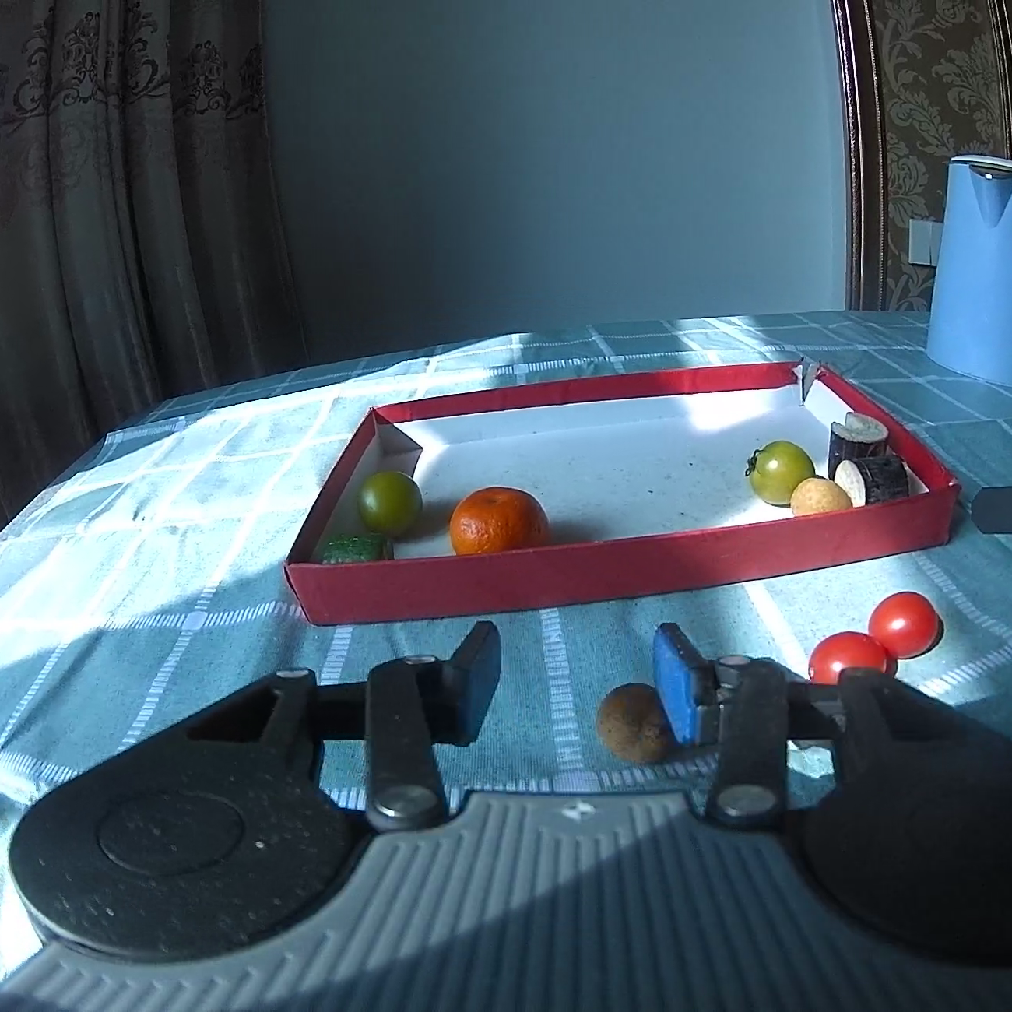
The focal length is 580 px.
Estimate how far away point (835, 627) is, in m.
0.21
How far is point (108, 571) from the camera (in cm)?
27.6
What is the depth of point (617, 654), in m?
0.22
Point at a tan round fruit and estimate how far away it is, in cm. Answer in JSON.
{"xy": [816, 493], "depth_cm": 26.1}
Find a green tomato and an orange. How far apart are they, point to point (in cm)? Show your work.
Green tomato: pixel (781, 465), depth ≈ 28.1 cm
Orange: pixel (496, 518), depth ≈ 24.7 cm
Offset across the image ≈ 14.0 cm
Depth offset = 28.1 − 24.7 = 3.4 cm
Total distance = √(offset across the image² + depth offset²) = √(14.0² + 3.4²) = 14.4 cm
